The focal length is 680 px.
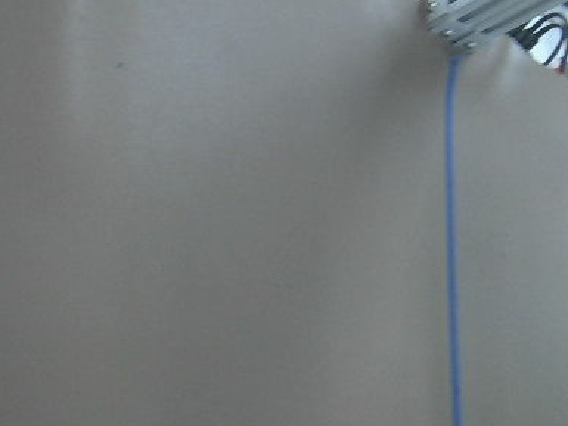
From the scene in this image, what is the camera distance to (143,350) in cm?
39.0

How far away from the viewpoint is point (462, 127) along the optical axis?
2.044ft

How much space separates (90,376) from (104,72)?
0.180m

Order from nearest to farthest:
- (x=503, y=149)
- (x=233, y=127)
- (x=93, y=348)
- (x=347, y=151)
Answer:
(x=93, y=348) → (x=233, y=127) → (x=347, y=151) → (x=503, y=149)

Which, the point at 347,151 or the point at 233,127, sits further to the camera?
the point at 347,151

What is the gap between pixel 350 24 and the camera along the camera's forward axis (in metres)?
0.560

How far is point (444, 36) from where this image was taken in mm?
626

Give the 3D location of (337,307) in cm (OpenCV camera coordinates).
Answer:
(3.8, 6.8, 48.8)

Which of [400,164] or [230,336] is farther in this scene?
[400,164]

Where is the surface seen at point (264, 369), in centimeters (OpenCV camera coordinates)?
(-1.2, 10.2, 43.8)

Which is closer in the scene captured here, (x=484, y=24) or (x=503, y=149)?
(x=484, y=24)

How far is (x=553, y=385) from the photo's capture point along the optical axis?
2.060 feet

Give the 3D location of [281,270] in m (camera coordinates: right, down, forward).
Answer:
(-0.002, 0.039, 0.465)

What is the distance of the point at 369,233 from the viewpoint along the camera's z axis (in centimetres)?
52.4

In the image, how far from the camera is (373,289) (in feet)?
1.689

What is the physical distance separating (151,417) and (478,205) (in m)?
0.361

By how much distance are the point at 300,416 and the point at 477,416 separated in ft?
0.605

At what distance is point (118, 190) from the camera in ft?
1.322

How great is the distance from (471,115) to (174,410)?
393 mm

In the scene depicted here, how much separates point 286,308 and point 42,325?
167 millimetres

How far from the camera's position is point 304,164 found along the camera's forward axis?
49.9 centimetres

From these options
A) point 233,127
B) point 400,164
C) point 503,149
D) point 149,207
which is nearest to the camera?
point 149,207

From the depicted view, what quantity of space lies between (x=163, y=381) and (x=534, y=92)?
49.9 cm
